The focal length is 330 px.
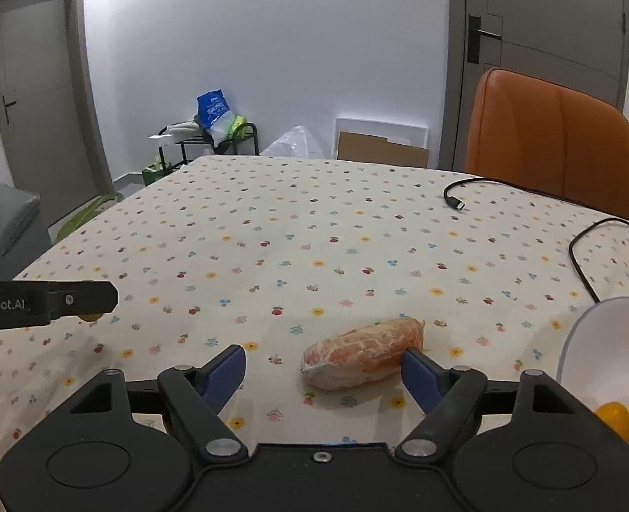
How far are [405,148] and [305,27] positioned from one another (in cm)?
79.7

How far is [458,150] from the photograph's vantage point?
4.715ft

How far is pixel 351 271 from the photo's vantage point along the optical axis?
0.802 ft

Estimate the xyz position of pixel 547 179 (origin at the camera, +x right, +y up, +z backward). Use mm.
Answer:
(397, 137, -463)

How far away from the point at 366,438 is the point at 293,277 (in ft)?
0.429

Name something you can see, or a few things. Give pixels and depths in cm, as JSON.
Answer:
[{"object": "peeled orange", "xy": [362, 354], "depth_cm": 13.7}]

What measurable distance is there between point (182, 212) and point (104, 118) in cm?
258.1

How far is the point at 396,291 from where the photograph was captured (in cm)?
22.4

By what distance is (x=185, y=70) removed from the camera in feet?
5.719

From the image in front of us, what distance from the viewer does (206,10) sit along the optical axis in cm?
148.1

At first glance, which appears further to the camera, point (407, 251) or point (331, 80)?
point (331, 80)

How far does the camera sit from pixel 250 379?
171 millimetres

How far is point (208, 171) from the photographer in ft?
1.453

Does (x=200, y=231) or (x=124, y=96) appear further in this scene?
(x=124, y=96)

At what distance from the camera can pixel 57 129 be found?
1.857 m

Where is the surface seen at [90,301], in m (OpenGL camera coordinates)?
(-0.107, -0.020, -0.132)

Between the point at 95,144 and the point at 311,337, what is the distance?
2748mm
